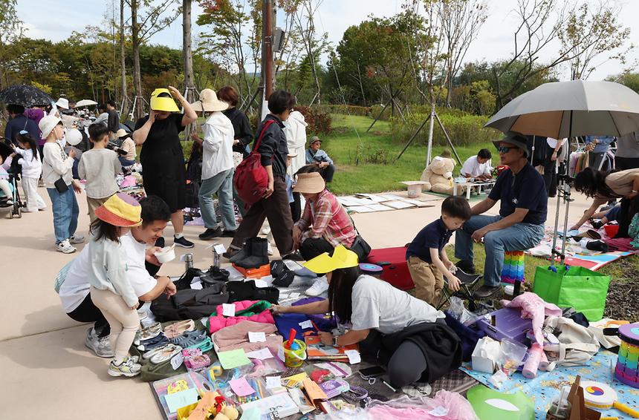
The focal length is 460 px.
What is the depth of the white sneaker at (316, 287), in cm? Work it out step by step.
Opposite edges: (325, 276), (308, 296)
Real size across the line of sight ~ 23.1 cm
Size in pixels = sqrt((325 - 308)**2 + (296 - 276)**2) = 26 px
Depth = focal length * real size / size in pixels = 460 * 23.1 / 26 = 408.7 cm
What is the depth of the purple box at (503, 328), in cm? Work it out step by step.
Opposite edges: (476, 323), (532, 331)
Real size across the line of sight ~ 39.4 cm
Size in pixels = sqrt((532 - 476)**2 + (331 - 323)**2) = 57 px
Depth = focal length * real size / size in pixels = 460 * 39.4 / 57 = 318.0 cm
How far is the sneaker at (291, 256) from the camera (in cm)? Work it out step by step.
Opposite edges: (281, 258), (302, 257)
Real size across the line of sight ~ 21.9 cm
Size in pixels = sqrt((302 - 281)**2 + (258 - 257)**2) = 21 px
Depth = focal length * real size / size in pixels = 460 * 21.9 / 21 = 479.7 cm
